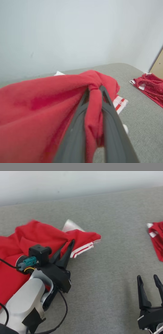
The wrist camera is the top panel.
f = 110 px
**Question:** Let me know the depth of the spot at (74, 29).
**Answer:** Roughly 46.5 centimeters.

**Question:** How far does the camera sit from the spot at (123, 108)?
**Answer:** Roughly 26.3 centimeters.

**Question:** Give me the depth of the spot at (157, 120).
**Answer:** Roughly 26.0 centimeters.

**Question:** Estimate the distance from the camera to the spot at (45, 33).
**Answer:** Roughly 41.3 centimeters.

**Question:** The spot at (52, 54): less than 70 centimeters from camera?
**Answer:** Yes.

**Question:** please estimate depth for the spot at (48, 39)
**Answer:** Roughly 43.3 centimeters.

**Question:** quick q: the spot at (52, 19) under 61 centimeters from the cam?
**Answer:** Yes.

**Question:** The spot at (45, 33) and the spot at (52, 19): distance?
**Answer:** Roughly 5.5 centimeters.

